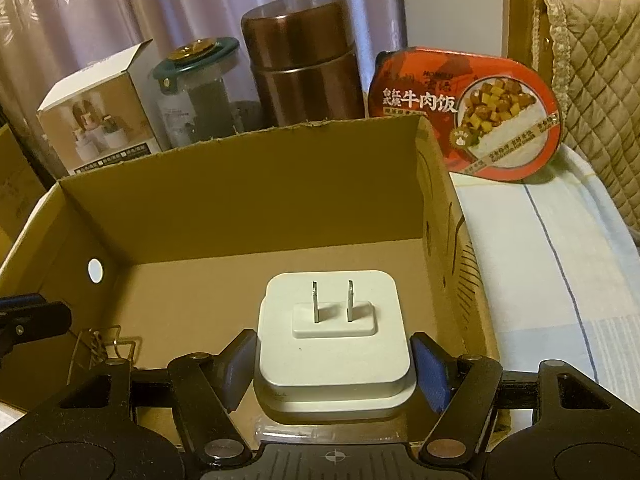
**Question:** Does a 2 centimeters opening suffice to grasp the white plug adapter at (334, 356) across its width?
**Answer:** no

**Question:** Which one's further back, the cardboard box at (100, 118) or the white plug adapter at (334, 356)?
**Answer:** the cardboard box

